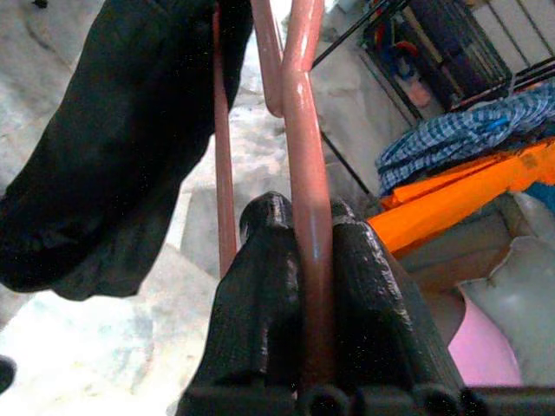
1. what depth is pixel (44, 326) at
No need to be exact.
about 653 mm
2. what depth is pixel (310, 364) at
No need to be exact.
about 64 mm
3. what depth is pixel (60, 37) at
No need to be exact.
about 849 mm
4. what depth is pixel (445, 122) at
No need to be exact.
about 625 mm
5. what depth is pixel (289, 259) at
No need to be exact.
about 65 mm
